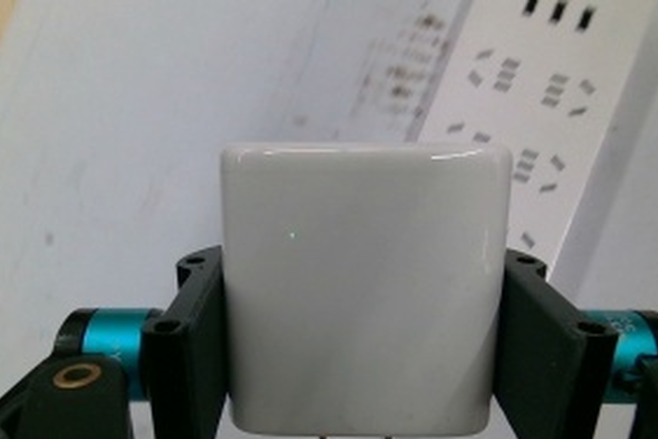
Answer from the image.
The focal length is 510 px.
| the white square plug adapter real width | 4.8 cm |
| the power strip located at (542, 59) z distance from camera | 25.7 cm |
| the white square plug adapter depth | 8.5 cm |
